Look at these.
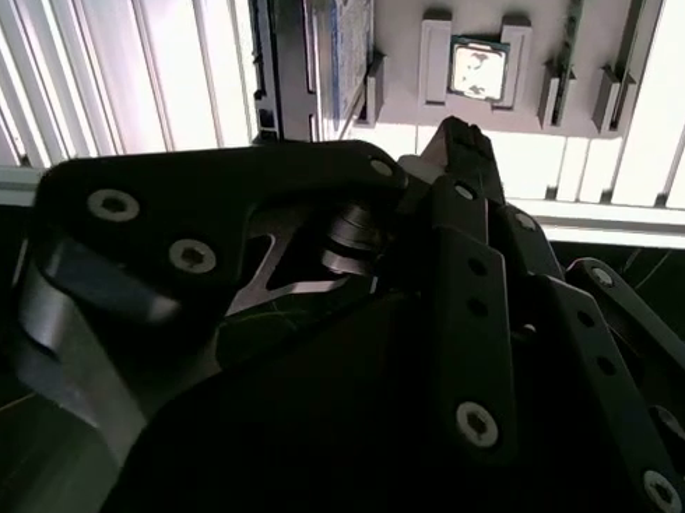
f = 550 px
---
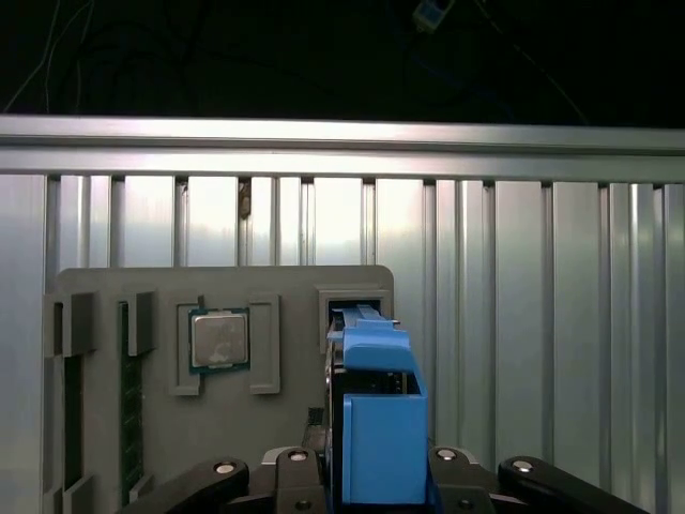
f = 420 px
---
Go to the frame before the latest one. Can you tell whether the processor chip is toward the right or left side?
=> Right
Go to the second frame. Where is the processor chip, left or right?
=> Left
